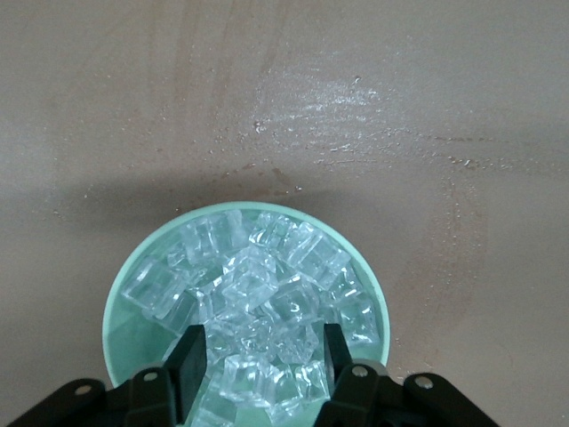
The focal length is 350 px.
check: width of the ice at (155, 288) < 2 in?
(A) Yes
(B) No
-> A
